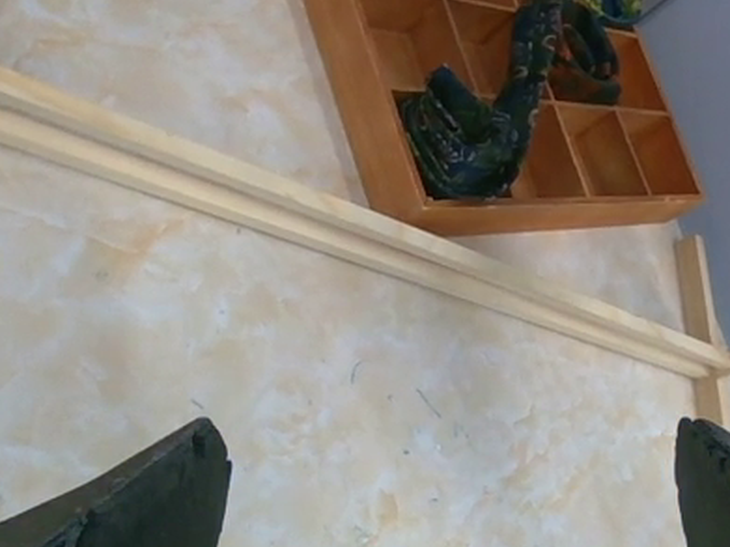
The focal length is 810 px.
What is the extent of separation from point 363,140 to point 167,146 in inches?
6.29

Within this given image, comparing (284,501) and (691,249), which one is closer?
(284,501)

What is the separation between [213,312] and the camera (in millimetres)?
459

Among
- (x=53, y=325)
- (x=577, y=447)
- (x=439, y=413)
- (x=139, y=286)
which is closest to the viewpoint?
(x=53, y=325)

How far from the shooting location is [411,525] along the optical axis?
47.0cm

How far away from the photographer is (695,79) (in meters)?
0.826

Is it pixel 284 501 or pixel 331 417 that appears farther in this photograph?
pixel 331 417

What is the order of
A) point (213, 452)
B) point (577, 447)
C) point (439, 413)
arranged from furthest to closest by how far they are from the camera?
point (577, 447)
point (439, 413)
point (213, 452)

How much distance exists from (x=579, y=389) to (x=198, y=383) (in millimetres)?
298

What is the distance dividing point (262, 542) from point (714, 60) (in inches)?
26.31

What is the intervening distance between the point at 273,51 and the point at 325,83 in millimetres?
41

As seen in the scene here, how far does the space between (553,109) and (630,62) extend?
0.586 ft

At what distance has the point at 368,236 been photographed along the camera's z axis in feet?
1.615

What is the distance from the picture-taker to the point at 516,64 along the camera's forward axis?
2.017ft

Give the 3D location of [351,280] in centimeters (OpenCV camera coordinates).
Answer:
(-0.7, 0.5, 52.1)

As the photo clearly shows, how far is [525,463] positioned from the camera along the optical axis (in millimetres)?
538

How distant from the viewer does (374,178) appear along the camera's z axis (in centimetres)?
54.6

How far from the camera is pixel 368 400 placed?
0.490 metres

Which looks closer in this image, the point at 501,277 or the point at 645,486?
the point at 501,277

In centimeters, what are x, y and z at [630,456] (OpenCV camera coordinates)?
(20.5, 14.1, 59.7)

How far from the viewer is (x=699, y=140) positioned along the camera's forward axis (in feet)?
2.716

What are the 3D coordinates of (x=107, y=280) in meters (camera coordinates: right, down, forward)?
(-0.132, 0.005, 0.434)

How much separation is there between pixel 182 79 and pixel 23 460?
0.812ft
